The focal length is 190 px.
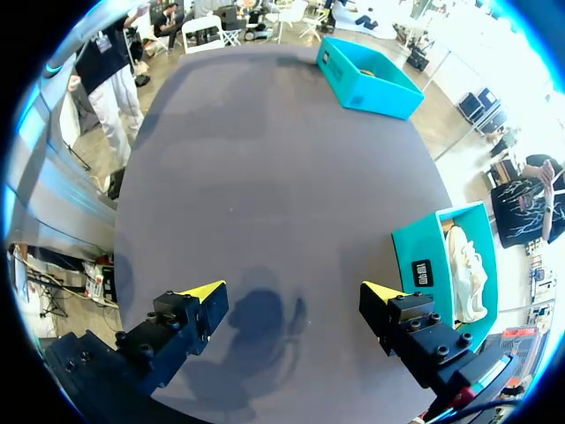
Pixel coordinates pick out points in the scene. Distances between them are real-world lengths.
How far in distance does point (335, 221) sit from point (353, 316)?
0.655ft

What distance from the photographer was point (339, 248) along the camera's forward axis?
0.36m

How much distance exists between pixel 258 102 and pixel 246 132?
13.1cm

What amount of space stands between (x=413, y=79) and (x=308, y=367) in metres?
4.41

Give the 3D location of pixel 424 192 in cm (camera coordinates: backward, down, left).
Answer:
(-45.6, -7.5, -38.7)

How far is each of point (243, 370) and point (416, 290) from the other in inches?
14.98

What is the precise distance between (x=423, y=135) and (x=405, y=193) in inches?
88.78

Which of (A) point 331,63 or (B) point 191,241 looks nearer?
(B) point 191,241

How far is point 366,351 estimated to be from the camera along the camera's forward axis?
0.30 m

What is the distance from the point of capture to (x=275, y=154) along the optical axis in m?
0.40

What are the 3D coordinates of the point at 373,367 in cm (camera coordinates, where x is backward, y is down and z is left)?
(-28.3, 33.4, -17.5)

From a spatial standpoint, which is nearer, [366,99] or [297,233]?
[297,233]

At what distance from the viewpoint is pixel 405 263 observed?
0.34m

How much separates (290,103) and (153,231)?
0.49 meters

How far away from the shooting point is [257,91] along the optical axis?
0.47m

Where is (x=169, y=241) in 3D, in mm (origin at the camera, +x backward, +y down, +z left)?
(-303, 48, 247)

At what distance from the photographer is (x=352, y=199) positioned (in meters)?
0.40

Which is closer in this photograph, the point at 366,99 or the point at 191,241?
the point at 191,241

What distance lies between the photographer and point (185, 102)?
1.387 ft

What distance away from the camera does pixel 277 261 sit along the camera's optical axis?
1.087ft

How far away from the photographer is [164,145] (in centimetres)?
36.5
